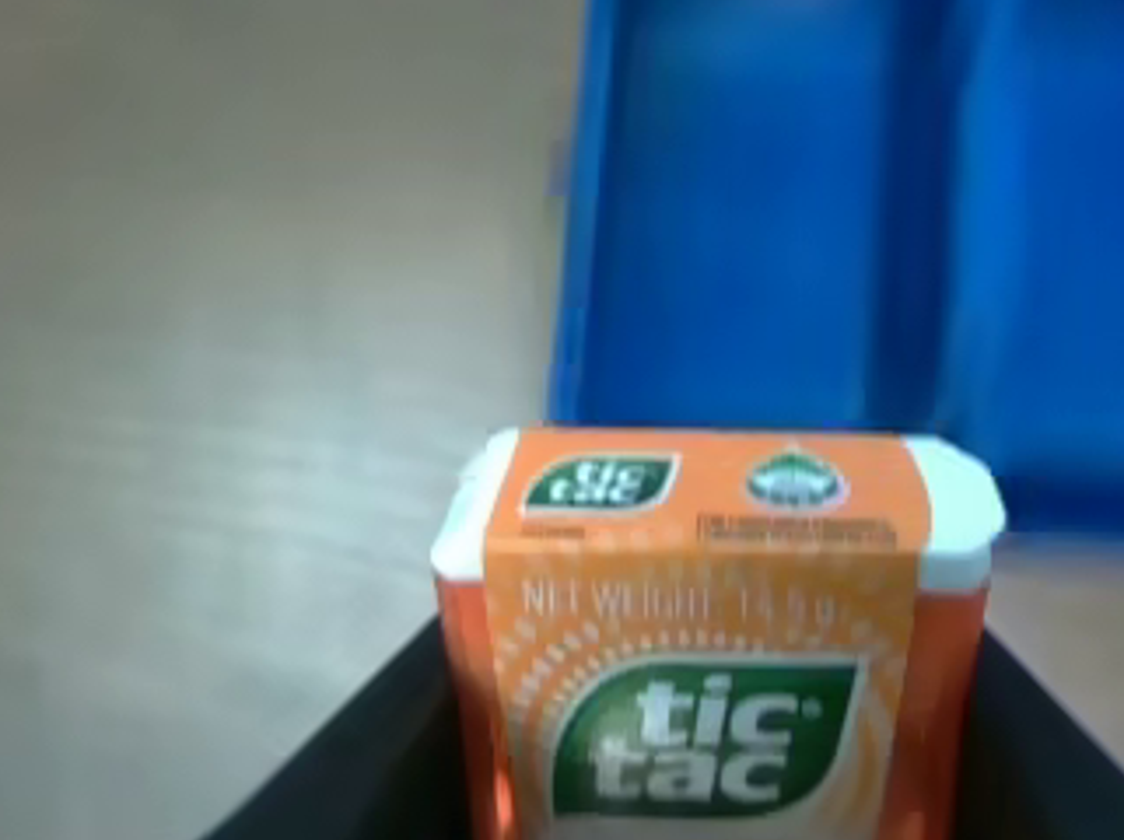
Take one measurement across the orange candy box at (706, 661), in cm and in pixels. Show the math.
Real span: about 3.2 cm
Edge pixels: (449, 661), (975, 661)
Apparent span = 975 - 449 = 526 px
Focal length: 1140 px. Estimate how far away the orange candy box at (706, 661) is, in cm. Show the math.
Depth = focal length * real span / apparent span = 1140 * 3.2 / 526 = 6.9 cm
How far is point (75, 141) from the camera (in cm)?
34.2
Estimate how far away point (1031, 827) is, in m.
0.061
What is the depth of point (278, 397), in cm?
33.5
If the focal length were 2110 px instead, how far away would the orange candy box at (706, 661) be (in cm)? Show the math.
Depth = focal length * real span / apparent span = 2110 * 3.2 / 526 = 12.8 cm
